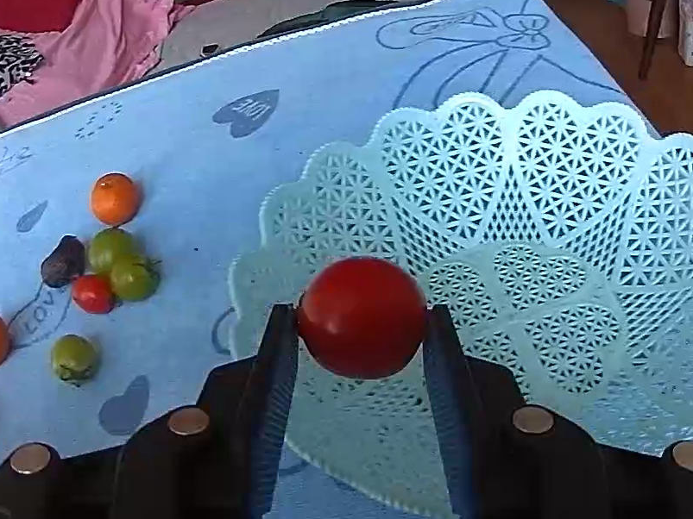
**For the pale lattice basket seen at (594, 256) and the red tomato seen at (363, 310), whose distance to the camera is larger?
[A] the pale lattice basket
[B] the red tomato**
[A] the pale lattice basket

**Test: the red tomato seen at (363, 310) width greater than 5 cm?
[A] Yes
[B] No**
[B] No

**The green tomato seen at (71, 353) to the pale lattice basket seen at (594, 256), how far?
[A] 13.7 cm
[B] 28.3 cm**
[B] 28.3 cm

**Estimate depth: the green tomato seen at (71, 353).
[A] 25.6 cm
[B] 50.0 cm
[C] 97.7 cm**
[A] 25.6 cm

